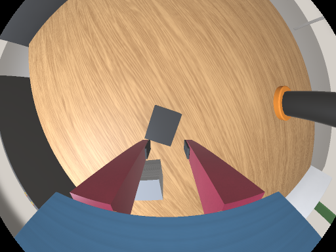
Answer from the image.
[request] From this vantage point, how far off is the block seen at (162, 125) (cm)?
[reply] 17.6 centimetres
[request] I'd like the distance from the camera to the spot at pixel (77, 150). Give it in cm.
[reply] 21.3 centimetres
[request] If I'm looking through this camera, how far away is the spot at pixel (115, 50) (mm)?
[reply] 178 millimetres
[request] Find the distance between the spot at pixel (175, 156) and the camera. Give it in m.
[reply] 0.219 metres
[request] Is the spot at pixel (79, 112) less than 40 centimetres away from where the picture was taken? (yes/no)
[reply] Yes
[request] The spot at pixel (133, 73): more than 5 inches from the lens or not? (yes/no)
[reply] Yes
